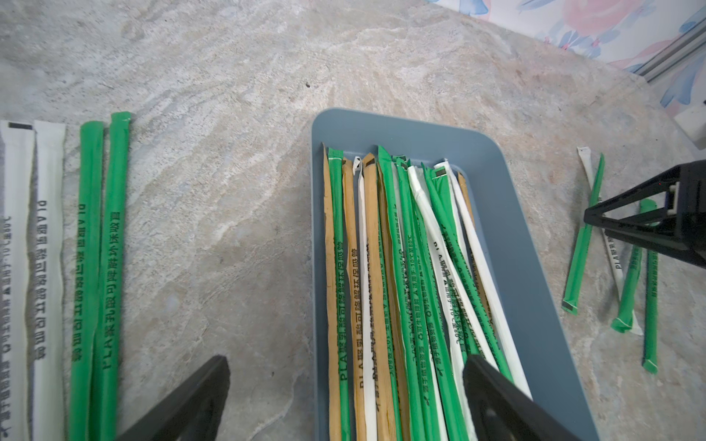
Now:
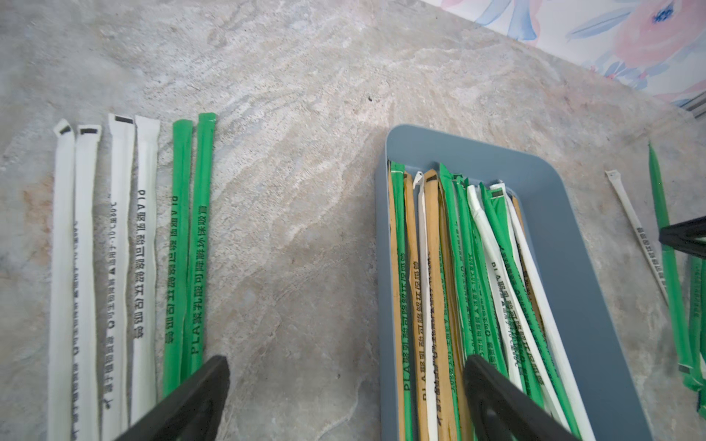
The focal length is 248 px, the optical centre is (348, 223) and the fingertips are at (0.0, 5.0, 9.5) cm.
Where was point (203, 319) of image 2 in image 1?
[117, 331]
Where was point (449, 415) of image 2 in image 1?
[388, 400]
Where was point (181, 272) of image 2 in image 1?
[91, 285]
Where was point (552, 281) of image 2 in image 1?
[497, 255]
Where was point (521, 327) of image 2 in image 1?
[463, 304]
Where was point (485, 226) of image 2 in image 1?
[426, 206]
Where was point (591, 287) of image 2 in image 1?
[530, 257]
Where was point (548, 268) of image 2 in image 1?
[493, 242]
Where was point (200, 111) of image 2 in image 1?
[113, 111]
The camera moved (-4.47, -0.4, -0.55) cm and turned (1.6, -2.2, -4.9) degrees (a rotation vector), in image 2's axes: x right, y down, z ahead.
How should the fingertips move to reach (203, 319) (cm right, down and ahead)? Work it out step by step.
Same point in image 1: (117, 331)
Lens distortion: small
With the camera's turn undone = (117, 331) rotated by (-1.6, 2.2, 4.9) degrees = (123, 316)
Shift in x = 123 - 203 = -80 px
Pixels from centre = 123 - 348 = -225 px
Depth = (focal length * move right - pixels from centre * move ahead) / shift = (248 * (-4.47) - (-225) * (-0.55)) / (-80) = (-1108.56 - 123.75) / (-80) = -1232.31 / (-80) = 15.4 cm
Right of the camera ≈ -9.0 cm
Down from the camera ≈ 5.6 cm
From the fingertips = (right, down, depth) - fingertips = (-9.0, 5.6, 15.4) - (0.0, 5.0, 9.5) = (-9.0, 0.6, 5.9) cm
Between the fingers? no
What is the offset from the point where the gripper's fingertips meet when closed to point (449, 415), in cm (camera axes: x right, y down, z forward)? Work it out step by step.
Same point in image 1: (388, 400)
Lens distortion: small
With the camera's turn undone = (388, 400) rotated by (-1.6, 2.2, 4.9) degrees = (383, 415)
Shift in x = 383 - 449 = -66 px
Pixels from centre = 383 - 348 = 35 px
Depth = (focal length * move right - pixels from centre * move ahead) / shift = (248 * (-4.47) - 35 * (-0.55)) / (-66) = (-1108.56 - (-19.25)) / (-66) = -1089.31 / (-66) = 16.5 cm
Right of the camera ≈ 6.8 cm
Down from the camera ≈ 12.0 cm
From the fingertips = (right, down, depth) - fingertips = (6.8, 12.0, 16.5) - (0.0, 5.0, 9.5) = (6.8, 7.0, 7.0) cm
Between the fingers? no
